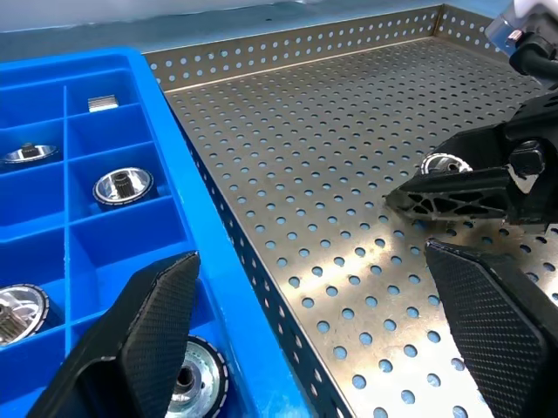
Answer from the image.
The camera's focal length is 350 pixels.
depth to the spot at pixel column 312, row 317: 176 mm
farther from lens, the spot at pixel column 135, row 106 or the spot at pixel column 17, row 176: the spot at pixel column 135, row 106
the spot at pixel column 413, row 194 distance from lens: 213 mm
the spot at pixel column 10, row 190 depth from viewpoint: 199 mm
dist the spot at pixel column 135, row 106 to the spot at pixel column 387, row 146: 196 mm
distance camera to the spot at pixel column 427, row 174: 214 mm
